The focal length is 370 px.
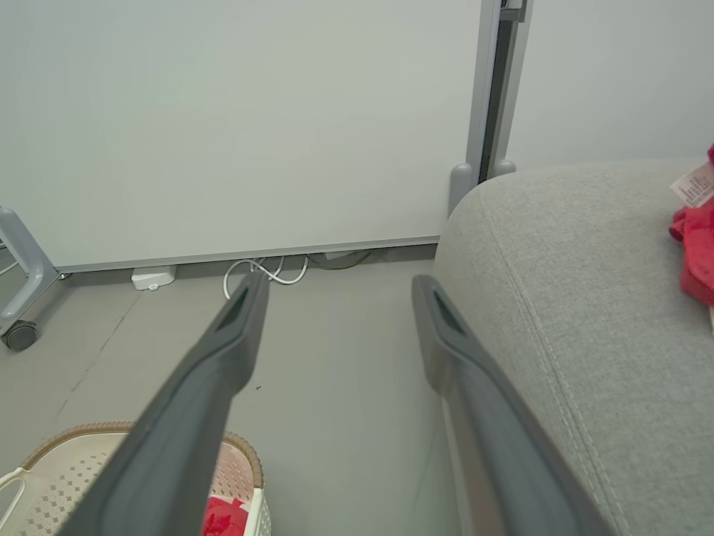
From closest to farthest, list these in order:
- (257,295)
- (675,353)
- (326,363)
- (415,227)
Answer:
(257,295)
(675,353)
(326,363)
(415,227)

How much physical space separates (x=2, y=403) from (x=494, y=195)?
2.941ft

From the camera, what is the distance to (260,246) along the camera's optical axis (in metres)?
0.787

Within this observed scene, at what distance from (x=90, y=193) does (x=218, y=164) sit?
278 mm

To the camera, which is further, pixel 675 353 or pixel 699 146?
pixel 699 146

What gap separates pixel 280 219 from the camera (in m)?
0.746

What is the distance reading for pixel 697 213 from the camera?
24.9 cm

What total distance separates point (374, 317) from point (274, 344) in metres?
0.200

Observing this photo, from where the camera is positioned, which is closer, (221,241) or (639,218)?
(639,218)

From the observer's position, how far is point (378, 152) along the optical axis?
66.4 cm

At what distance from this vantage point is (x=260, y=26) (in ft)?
1.736

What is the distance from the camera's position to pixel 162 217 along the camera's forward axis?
0.732 metres

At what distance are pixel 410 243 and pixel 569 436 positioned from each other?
613mm

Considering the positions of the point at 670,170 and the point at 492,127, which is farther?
the point at 492,127

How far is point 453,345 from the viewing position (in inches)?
3.17

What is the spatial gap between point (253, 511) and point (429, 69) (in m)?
0.632

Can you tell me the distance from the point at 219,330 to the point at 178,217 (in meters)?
0.743

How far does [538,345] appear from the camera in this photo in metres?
0.244

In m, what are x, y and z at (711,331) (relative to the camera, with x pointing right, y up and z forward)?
(0.204, -0.037, 0.206)

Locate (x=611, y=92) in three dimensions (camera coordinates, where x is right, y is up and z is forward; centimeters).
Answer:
(42.7, 29.4, 60.2)

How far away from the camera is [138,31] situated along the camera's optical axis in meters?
0.524

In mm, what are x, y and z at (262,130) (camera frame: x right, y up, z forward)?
(-166, 242, 629)

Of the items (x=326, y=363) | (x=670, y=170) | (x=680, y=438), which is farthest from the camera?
(x=326, y=363)
